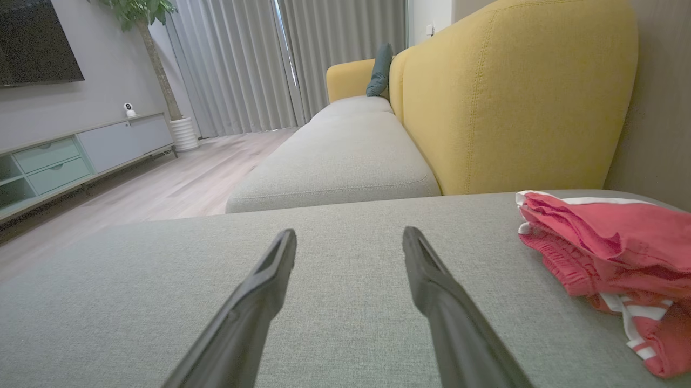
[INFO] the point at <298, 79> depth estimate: 3552 mm
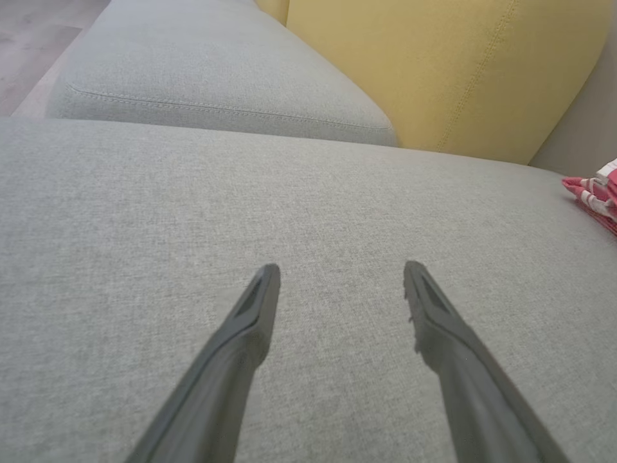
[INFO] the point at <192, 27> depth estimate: 671 mm
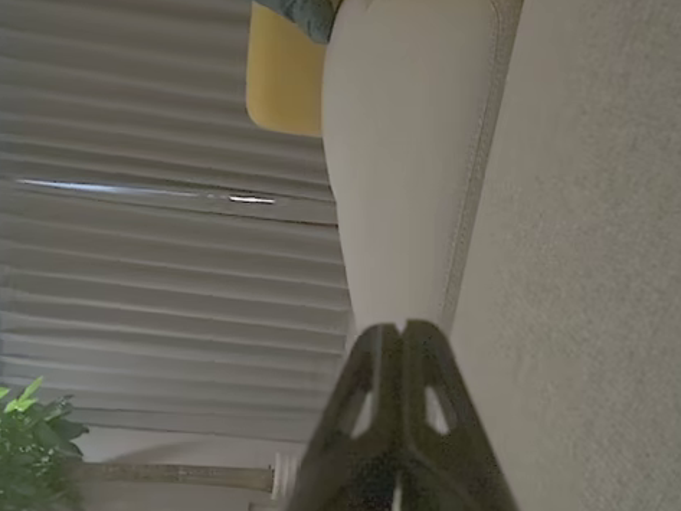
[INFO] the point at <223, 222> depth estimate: 4080 mm
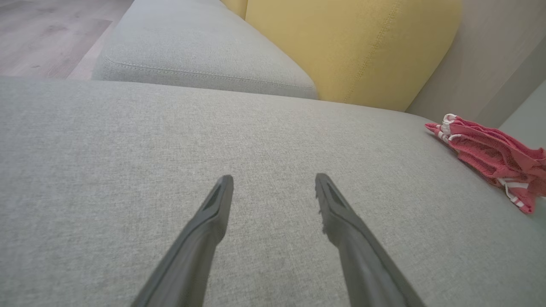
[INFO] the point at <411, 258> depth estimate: 166 mm
